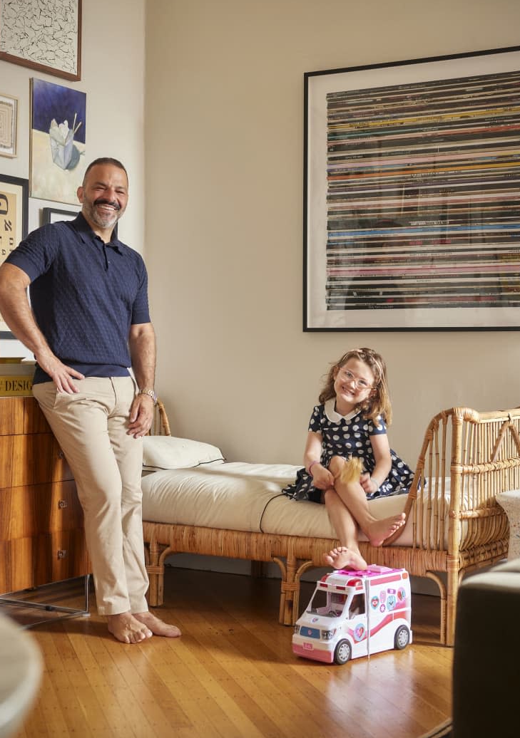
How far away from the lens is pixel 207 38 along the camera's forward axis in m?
4.02

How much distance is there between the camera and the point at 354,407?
3.09 meters

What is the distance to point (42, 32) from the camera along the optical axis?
356cm

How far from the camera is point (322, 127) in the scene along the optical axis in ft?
12.2

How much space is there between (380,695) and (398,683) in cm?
12

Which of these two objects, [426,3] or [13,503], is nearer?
[13,503]

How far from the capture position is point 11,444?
2.83 m

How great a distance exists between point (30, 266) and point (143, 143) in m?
1.58

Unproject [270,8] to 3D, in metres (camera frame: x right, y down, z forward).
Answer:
(0.05, -1.55, 3.87)

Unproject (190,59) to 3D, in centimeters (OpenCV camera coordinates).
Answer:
(-31, -139, 405)

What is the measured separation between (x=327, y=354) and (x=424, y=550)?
1.15 metres

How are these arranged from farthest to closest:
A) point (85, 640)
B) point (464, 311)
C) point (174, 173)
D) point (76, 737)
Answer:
point (174, 173), point (464, 311), point (85, 640), point (76, 737)

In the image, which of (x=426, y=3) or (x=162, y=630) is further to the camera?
(x=426, y=3)

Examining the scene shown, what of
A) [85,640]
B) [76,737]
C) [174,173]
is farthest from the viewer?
[174,173]

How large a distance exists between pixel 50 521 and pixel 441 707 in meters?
1.41

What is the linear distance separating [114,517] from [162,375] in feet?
4.53

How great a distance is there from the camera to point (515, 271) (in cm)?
335

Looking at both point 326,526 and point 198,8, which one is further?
point 198,8

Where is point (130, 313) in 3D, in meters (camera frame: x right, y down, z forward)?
(-0.44, -0.19, 3.09)

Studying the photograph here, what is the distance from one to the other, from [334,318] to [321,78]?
1.00m

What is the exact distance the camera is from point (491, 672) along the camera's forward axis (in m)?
1.17

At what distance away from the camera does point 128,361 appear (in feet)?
9.86

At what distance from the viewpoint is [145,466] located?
3475mm
